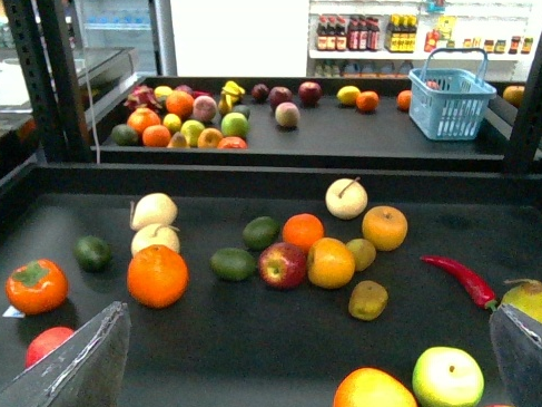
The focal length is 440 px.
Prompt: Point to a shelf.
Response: column 247, row 338

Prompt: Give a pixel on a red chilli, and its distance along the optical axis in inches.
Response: column 472, row 282, 29.2in

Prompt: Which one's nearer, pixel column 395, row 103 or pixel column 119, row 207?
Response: Pixel column 119, row 207

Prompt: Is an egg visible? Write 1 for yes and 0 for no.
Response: 0

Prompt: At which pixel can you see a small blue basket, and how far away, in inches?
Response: column 452, row 103, 52.2in

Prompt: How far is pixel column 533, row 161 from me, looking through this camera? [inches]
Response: 41.7in

